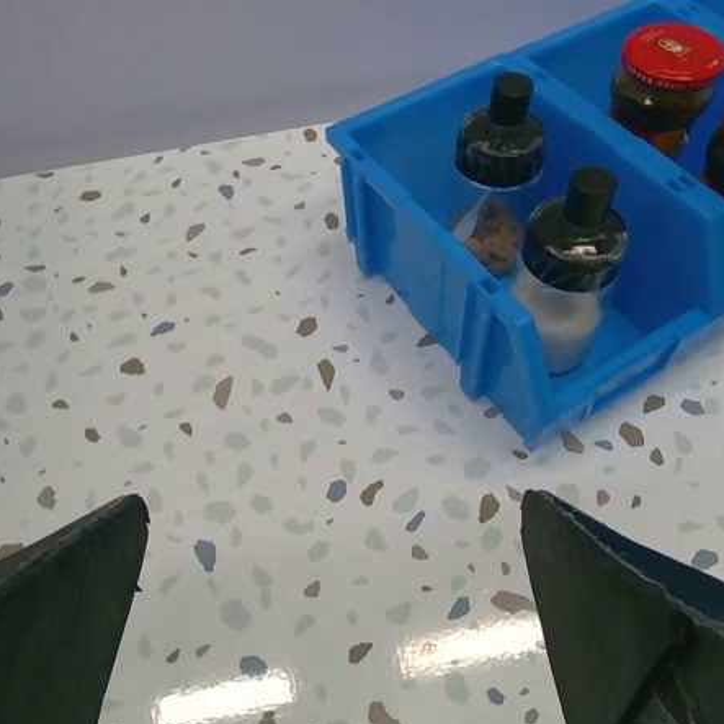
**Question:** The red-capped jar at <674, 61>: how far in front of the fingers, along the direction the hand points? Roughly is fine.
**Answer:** 35 cm

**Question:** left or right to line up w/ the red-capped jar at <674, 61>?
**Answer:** right

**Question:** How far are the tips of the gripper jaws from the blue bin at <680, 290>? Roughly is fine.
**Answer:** 35 cm

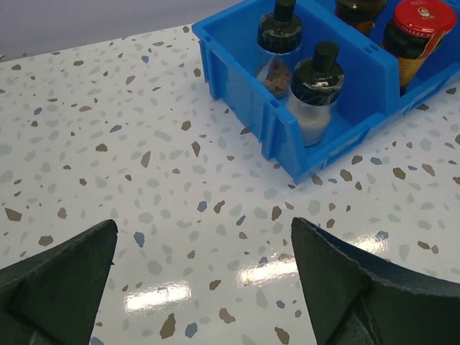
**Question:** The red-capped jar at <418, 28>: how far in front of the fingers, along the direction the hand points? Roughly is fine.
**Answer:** 26 cm

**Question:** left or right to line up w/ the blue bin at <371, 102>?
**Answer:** right

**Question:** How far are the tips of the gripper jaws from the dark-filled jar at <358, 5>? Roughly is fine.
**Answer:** 38 cm

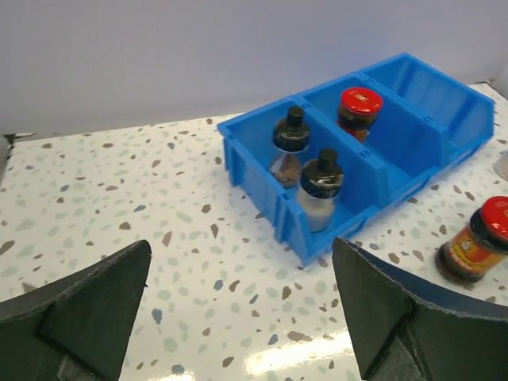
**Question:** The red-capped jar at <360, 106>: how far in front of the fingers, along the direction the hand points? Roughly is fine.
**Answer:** 34 cm

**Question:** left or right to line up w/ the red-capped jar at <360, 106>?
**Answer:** right

